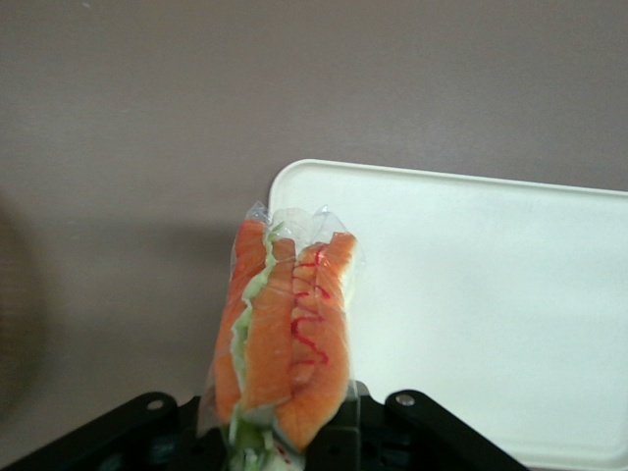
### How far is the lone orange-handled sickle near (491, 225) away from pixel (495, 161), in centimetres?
not in the image

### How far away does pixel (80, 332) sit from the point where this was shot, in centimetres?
35.4

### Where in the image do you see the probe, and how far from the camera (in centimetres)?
probe not found

